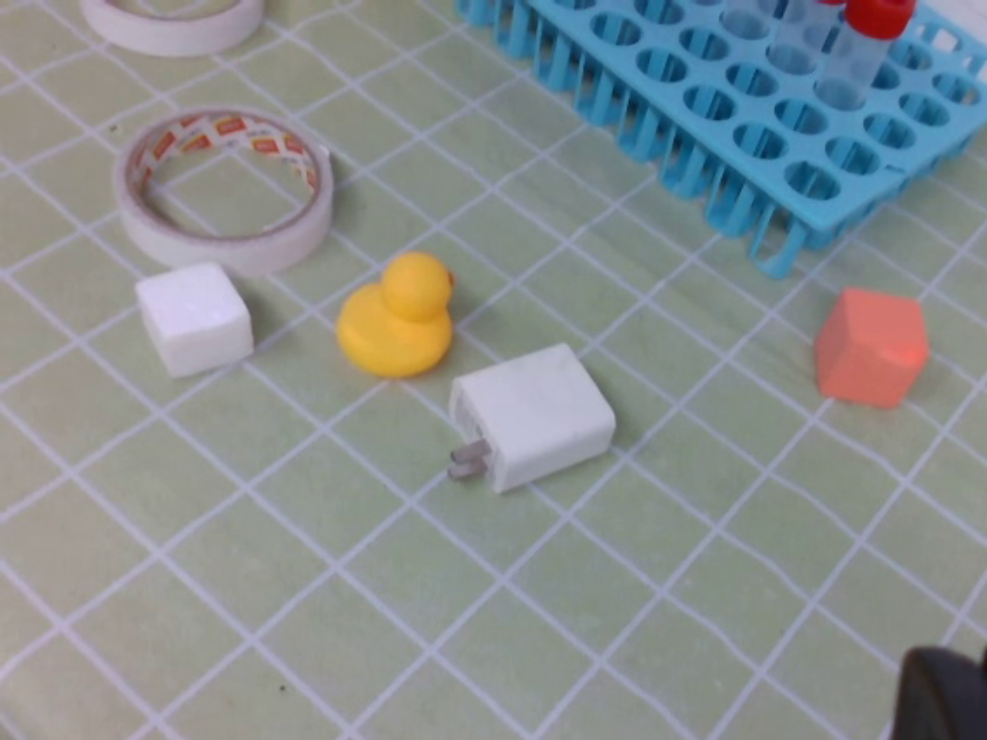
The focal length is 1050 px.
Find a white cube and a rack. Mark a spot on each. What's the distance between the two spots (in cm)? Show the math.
White cube: at (194, 316), depth ~ 41.5 cm
Rack: at (697, 103), depth ~ 53.1 cm
Offset in the image plane ~ 24.5 cm
Depth offset = 53.1 - 41.5 = 11.6 cm
Distance = sqrt(offset in the image plane**2 + depth offset**2) = sqrt(24.5**2 + 11.6**2) = 27.1 cm
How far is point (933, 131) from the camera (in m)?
0.538
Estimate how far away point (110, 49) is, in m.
0.529
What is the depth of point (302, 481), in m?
0.413
